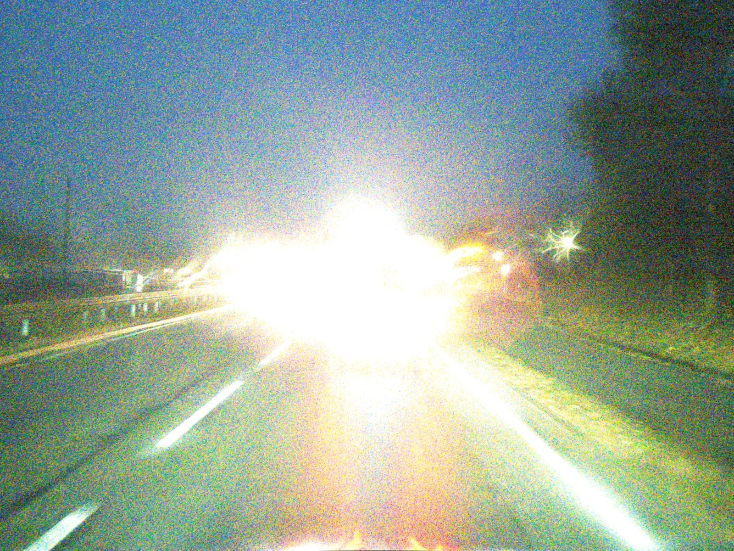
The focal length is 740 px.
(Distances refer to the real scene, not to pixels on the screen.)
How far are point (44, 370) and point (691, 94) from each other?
1510cm

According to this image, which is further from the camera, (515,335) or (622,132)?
(622,132)

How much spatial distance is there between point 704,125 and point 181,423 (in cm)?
1393

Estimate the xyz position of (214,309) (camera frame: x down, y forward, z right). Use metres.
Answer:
(1.28, 29.48, -6.04)

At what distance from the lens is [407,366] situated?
11.9 meters

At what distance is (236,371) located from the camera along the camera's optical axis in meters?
12.0

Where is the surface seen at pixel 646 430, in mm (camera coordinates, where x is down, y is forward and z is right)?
(1379, 6900, 2611)

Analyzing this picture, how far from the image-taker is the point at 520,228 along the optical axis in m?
68.5

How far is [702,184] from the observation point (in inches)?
684

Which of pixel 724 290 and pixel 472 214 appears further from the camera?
pixel 472 214

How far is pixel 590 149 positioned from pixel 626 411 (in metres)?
23.6

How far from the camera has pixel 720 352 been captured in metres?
13.9

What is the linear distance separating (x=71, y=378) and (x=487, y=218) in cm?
6103

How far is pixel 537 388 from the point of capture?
9.46 m

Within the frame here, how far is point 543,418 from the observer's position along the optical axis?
26.5 ft

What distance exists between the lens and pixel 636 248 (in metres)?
27.4

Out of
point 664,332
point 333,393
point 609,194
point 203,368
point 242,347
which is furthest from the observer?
point 609,194

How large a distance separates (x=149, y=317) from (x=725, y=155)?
16.1 m

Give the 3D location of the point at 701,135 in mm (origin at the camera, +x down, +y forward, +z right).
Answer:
(-3195, 17598, 7995)

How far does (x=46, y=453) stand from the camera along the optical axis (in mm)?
6403

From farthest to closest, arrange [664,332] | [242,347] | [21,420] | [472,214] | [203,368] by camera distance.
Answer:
[472,214]
[664,332]
[242,347]
[203,368]
[21,420]

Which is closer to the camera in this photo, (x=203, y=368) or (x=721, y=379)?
(x=721, y=379)

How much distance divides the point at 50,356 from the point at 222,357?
3009 millimetres
